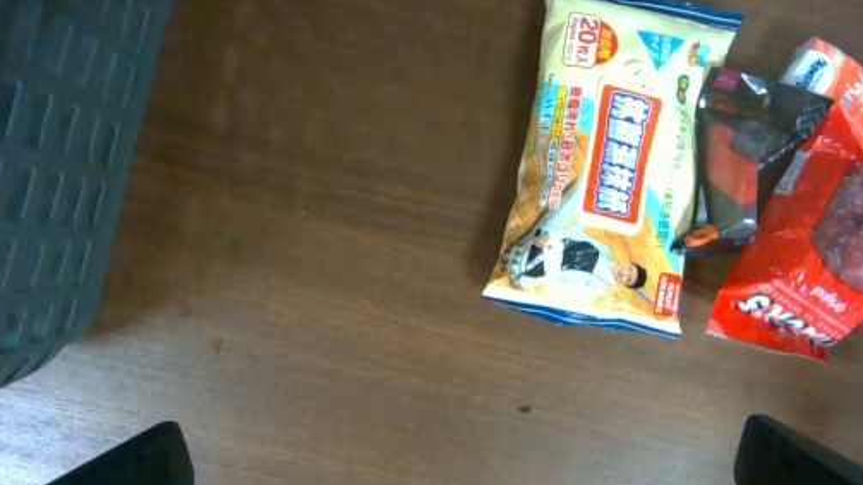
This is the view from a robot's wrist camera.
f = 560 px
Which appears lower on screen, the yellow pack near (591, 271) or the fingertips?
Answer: In the shot, the fingertips appear lower than the yellow pack near (591, 271).
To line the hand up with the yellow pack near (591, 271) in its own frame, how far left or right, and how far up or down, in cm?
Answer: Shift 7.8 centimeters right and 9.6 centimeters down.
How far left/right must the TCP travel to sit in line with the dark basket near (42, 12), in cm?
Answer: My estimate is 19.3 centimeters left.
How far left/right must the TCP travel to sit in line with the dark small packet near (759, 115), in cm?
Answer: My estimate is 19.4 centimeters right.
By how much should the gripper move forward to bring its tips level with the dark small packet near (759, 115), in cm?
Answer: Roughly 30.2 centimeters ahead of the tips.
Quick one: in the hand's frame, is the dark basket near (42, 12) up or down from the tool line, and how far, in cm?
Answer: It's 6.0 centimeters up.
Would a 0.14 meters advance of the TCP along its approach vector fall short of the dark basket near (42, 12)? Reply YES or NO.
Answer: YES
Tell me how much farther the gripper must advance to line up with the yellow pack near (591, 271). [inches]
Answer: The yellow pack near (591, 271) is 9.7 inches ahead.
